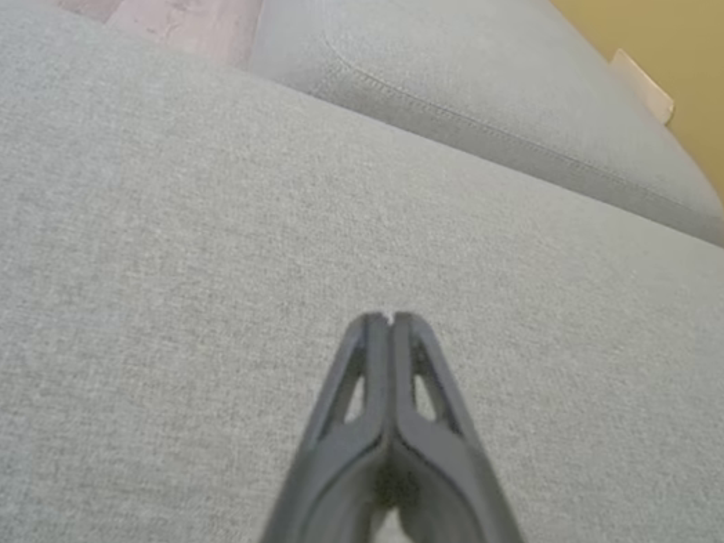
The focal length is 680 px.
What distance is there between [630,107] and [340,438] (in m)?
0.899

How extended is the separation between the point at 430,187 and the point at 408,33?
38.6cm

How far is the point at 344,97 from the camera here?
64.9cm

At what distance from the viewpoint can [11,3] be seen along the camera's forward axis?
1.275 feet

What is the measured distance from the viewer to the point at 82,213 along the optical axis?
0.252 metres

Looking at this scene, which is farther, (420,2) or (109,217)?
(420,2)

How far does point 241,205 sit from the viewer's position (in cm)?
29.5

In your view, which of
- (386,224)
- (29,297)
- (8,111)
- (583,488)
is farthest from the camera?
(386,224)

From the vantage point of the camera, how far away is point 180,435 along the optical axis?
199 mm

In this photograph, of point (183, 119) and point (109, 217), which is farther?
point (183, 119)

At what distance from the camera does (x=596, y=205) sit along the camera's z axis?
0.509 meters

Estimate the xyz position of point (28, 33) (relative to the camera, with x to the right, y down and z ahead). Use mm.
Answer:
(-174, -125, 357)

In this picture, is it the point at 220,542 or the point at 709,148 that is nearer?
the point at 220,542

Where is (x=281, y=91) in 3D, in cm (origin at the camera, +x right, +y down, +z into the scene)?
(-5.2, -11.7, 44.1)

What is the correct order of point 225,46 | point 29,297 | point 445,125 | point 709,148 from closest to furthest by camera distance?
point 29,297 < point 445,125 < point 709,148 < point 225,46

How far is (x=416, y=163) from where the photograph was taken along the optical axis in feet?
1.362

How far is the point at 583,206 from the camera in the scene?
1.610ft

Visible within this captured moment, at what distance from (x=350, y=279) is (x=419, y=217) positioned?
0.265 ft

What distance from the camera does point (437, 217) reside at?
14.13 inches

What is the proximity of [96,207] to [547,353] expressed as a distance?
0.197 metres

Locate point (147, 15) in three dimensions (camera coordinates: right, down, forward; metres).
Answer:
(-0.430, -0.514, 1.367)

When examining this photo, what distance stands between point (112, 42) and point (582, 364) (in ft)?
1.025

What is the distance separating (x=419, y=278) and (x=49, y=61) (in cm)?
21.3
